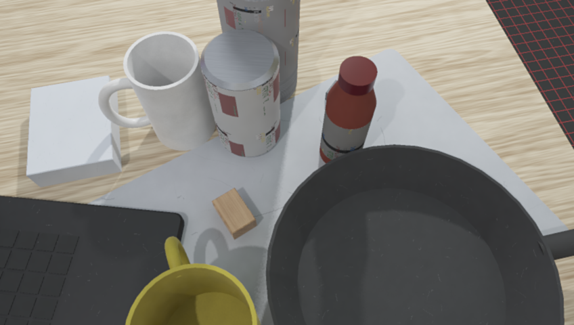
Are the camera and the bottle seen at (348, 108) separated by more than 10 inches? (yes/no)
Yes
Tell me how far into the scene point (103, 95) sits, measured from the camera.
~15.4 inches
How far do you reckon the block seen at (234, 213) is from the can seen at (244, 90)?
~4.7 inches
